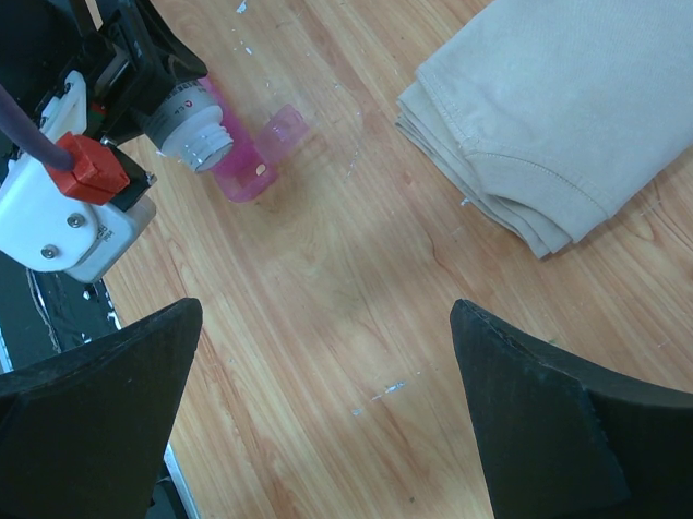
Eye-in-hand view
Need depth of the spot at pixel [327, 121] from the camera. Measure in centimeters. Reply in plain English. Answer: The spot at pixel [327, 121] sits about 32.2 cm away.
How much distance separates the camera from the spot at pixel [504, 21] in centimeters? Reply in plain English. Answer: The spot at pixel [504, 21] sits about 26.7 cm away.
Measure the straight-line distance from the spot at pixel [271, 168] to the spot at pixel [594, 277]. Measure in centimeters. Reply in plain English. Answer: 23.2 cm
